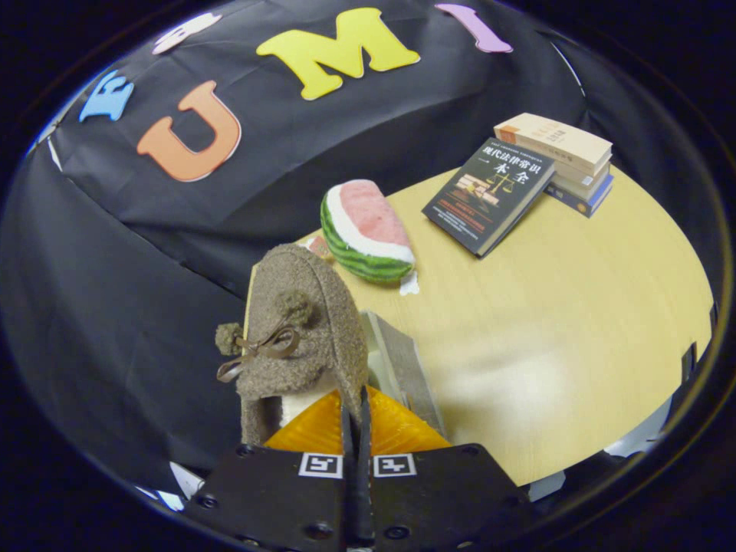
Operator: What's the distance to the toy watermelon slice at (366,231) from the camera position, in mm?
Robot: 427
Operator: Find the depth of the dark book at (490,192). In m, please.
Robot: 0.412
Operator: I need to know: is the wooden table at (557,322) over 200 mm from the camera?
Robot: Yes
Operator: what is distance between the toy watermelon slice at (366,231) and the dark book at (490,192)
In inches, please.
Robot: 10.2
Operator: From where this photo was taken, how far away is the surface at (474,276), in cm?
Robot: 42.4
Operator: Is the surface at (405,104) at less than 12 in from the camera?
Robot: No
